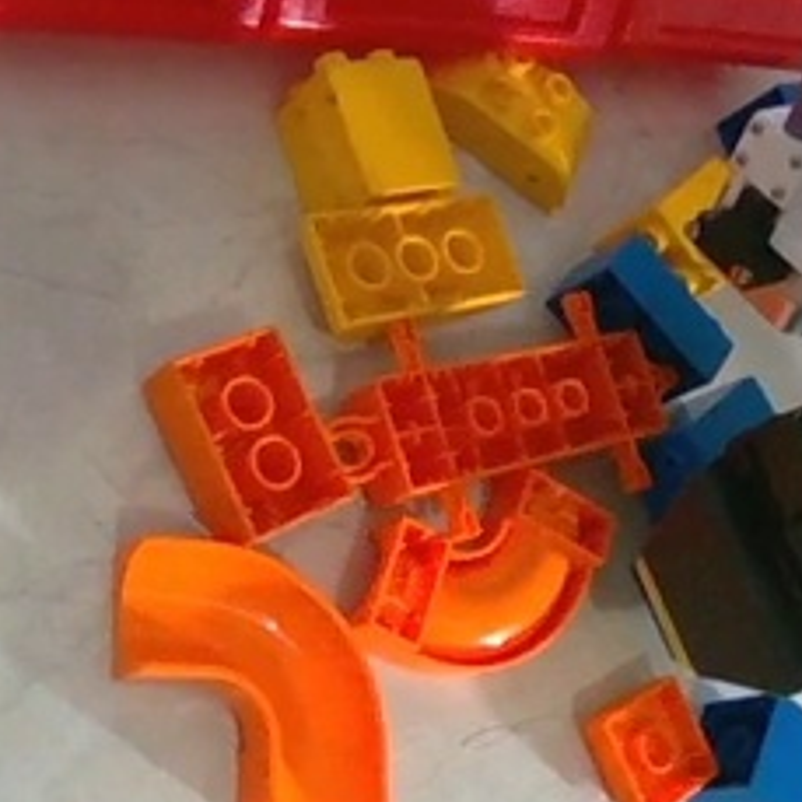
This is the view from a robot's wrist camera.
Prompt: Depth of the yellow brick at pixel (362, 127) from the viewer? Answer in a sentence.
Response: Looking through the camera, the yellow brick at pixel (362, 127) is about 36.5 cm away.

Prompt: Width of the yellow brick at pixel (362, 127) please. Answer in a sentence.
Response: The width of the yellow brick at pixel (362, 127) is 4.4 cm.

Prompt: Depth estimate for the curved orange arch at pixel (211, 614), please. Answer in a sentence.
Response: The curved orange arch at pixel (211, 614) has a depth from the camera of 32.4 cm.

Prompt: What's the distance to the blue brick at pixel (789, 775) from the camera position? Answer in a sentence.
Response: The blue brick at pixel (789, 775) appears at a camera distance of 38.8 cm.

